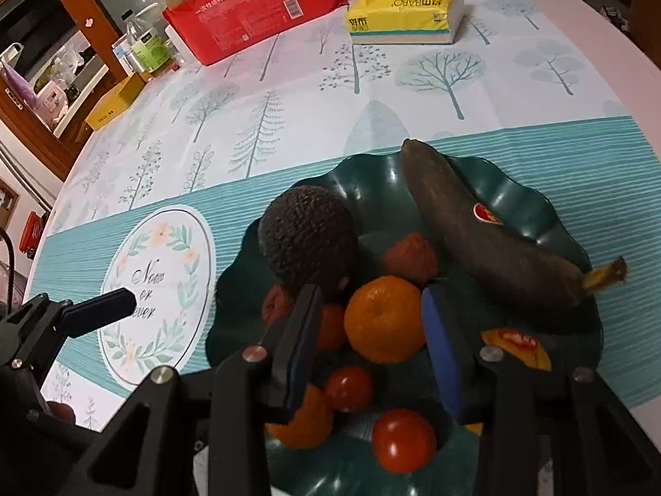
Is the width of the avocado seen at [307, 237] shorter than 44 millimeters? Write 1 for yes and 0 for no. 0
If the yellow tissue pack seen at [403, 13] were slid to the dark green scalloped plate seen at [370, 185], which way would it move in the image, down or up? down
Pretend the robot grabs the blackened banana seen at [480, 231] and brings it to the dark green scalloped plate seen at [370, 185]. Does the gripper carry it left or right in the frame? left
Seen from the camera, does the blackened banana seen at [480, 231] have to move closer or farther to get over to the yellow tissue pack seen at [403, 13]? farther
Horizontally, relative to the avocado seen at [307, 237], is the blackened banana seen at [480, 231] left or right in the picture? right
Vertical direction only, in the image: which way is the yellow tissue pack seen at [403, 13] from the blackened banana seen at [480, 231], up or down? up
